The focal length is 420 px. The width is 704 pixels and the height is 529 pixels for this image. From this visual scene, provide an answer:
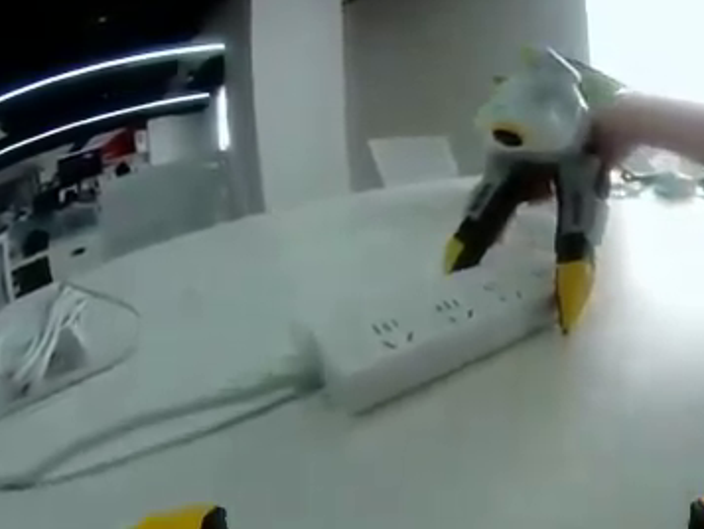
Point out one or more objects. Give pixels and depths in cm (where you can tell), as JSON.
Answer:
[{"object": "white power strip", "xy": [426, 332], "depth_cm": 23.6}, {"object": "white cord", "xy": [131, 425]}, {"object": "white pillar", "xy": [296, 74], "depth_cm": 283.7}]

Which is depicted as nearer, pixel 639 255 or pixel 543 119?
pixel 543 119

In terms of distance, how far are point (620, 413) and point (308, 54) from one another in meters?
3.158

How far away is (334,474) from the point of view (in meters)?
0.173

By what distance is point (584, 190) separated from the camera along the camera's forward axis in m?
0.278

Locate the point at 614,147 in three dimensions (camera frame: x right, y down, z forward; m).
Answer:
(0.208, -0.103, 0.285)

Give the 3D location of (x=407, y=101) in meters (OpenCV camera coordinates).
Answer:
(0.372, -1.247, 3.016)

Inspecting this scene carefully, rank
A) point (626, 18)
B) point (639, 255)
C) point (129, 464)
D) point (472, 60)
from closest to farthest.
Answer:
point (129, 464), point (639, 255), point (626, 18), point (472, 60)

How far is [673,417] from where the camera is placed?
15.1 cm

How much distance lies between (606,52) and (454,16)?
1.119m

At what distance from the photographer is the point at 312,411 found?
22.1 cm

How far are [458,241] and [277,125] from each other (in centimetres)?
277.2

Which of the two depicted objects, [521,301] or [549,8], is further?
[549,8]

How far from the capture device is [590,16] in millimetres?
1778

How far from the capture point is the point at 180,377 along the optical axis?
27.4 cm

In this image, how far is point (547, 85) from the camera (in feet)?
0.861

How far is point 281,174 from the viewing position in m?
2.971

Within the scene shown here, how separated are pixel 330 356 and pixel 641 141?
0.291 metres
